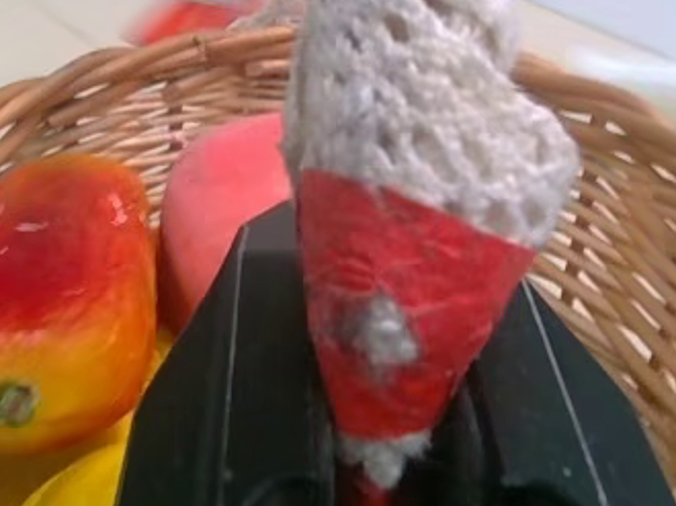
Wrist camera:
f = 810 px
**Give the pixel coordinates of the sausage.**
Not in this picture

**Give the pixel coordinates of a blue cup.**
Not visible

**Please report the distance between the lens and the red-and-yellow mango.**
15.9 cm

